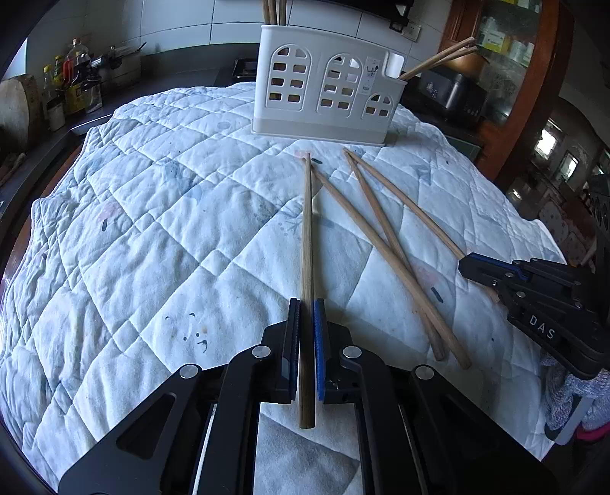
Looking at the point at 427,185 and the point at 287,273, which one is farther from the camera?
the point at 427,185

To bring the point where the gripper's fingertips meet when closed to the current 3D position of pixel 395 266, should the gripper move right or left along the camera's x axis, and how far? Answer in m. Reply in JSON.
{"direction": "right", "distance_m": 0.062}

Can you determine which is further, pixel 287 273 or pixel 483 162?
pixel 483 162

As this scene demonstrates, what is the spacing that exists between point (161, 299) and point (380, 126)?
1.047 feet

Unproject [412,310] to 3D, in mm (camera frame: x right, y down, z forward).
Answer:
(69, 43, 142)

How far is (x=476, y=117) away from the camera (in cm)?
72.0

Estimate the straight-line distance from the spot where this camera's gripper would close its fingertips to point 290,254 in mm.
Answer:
40

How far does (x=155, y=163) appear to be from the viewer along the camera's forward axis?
202 millimetres

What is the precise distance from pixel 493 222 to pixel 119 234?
1.370 ft

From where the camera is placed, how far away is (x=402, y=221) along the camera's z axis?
202 millimetres

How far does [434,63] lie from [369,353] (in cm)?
32.1

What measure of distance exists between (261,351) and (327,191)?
0.526ft

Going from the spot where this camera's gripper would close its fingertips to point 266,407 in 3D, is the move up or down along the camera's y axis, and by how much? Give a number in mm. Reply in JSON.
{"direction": "down", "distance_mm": 45}

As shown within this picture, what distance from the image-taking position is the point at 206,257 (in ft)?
0.47

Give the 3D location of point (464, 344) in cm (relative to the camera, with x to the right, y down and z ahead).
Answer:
(11.1, 7.0, 13.0)

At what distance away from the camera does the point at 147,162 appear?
7.95 inches

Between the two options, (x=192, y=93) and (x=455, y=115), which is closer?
(x=192, y=93)

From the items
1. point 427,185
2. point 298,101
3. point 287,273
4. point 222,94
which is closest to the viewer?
point 287,273

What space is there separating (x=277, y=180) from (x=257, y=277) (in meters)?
0.10

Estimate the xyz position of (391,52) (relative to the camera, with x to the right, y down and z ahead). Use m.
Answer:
(0.120, -0.281, 0.237)

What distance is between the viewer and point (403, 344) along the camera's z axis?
0.13m

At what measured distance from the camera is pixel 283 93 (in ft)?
0.75

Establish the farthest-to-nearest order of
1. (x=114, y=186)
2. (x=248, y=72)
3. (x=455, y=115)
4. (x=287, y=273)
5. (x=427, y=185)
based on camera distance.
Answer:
(x=455, y=115)
(x=248, y=72)
(x=427, y=185)
(x=114, y=186)
(x=287, y=273)

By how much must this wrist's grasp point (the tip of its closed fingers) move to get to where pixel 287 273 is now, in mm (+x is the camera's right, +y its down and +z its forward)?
(-13, -18, 16)

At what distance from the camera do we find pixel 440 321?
0.13 metres

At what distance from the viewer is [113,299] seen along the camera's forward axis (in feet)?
0.36

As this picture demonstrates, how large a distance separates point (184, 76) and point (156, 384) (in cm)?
96.6
